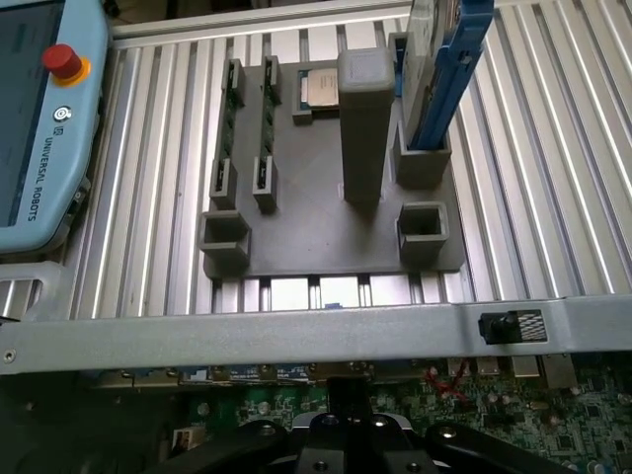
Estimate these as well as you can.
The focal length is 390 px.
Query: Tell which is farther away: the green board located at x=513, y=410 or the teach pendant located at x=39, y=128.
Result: The teach pendant.
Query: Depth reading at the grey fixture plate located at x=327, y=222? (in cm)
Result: About 32.2 centimeters.
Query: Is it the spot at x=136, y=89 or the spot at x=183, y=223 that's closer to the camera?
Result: The spot at x=183, y=223.
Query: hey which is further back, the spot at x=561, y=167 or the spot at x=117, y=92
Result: The spot at x=117, y=92.
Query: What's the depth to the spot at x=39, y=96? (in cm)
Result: About 35.9 centimeters.
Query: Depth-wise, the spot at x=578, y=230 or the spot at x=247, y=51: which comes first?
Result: The spot at x=578, y=230.
